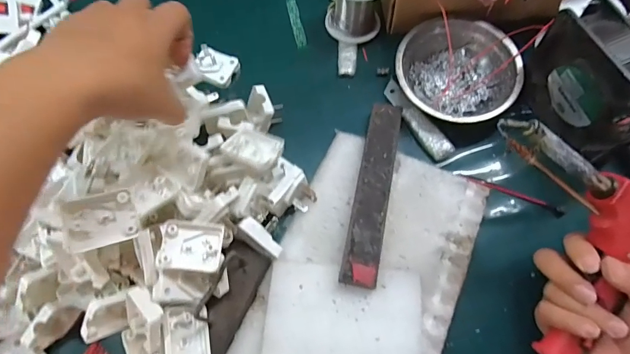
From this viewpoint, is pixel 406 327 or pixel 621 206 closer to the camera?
pixel 621 206

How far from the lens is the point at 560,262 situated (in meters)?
0.33

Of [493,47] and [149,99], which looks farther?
[493,47]

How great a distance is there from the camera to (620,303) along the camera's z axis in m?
0.32

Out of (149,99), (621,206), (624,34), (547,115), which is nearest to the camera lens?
(149,99)

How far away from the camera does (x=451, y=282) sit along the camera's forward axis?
381 millimetres

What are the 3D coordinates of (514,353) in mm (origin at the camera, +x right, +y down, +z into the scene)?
(171, 151, 358)

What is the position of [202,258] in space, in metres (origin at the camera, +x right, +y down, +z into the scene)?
(-0.091, 0.066, 0.338)

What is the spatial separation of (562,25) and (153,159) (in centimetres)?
37.9

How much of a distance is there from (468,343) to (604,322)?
0.347 feet

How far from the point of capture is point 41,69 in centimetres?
21.7

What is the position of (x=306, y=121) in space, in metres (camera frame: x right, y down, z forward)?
(-0.010, -0.062, 0.456)

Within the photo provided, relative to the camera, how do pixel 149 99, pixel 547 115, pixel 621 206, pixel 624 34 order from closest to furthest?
pixel 149 99 → pixel 621 206 → pixel 624 34 → pixel 547 115

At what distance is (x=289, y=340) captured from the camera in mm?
354

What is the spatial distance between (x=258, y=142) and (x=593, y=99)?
30.1 cm

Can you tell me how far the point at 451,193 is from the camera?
405 millimetres

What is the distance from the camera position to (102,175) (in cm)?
33.8

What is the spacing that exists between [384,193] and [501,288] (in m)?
0.14

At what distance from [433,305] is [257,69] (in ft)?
1.04

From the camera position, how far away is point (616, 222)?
30.7 cm

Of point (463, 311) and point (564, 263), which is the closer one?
point (564, 263)

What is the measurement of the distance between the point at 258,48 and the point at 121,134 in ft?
0.66

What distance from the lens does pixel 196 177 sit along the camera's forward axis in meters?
0.34
